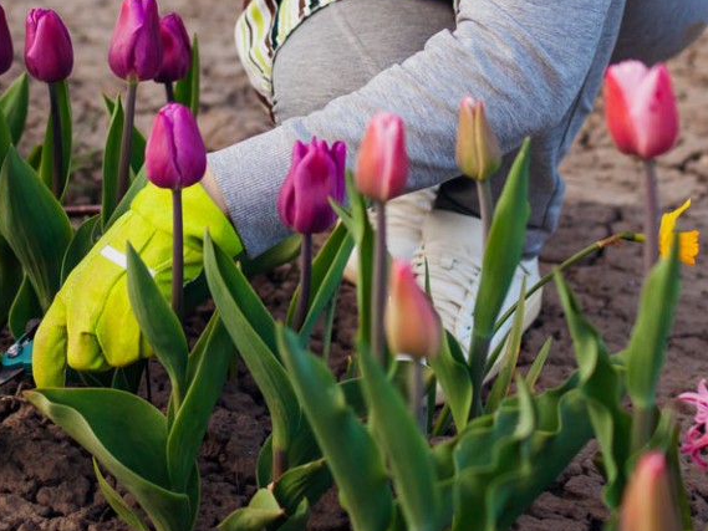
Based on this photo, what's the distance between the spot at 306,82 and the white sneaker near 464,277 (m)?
Measured in 3D, the distance from the spot at 306,82 to the white sneaker near 464,277 is 0.22 meters.
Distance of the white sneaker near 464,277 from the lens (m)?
The estimated depth of the white sneaker near 464,277 from the camera is 1.97 meters.
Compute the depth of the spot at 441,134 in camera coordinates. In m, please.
From where the picture was taken, the spot at 441,134 is about 1.65 meters away.
